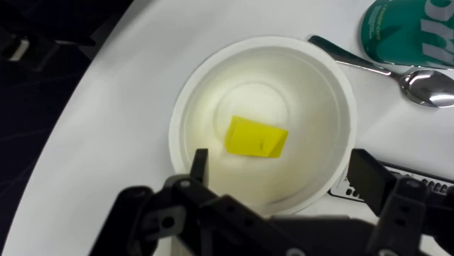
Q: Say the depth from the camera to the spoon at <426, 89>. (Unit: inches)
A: Around 11.1 in.
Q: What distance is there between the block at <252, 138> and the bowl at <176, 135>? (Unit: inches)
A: Around 3.1 in, point to point.
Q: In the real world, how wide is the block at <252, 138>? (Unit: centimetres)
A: Close to 3.5 cm.
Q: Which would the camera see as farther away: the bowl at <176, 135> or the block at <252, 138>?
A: The more distant is the block.
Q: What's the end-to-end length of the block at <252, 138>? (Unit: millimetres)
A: It's about 62 mm long.
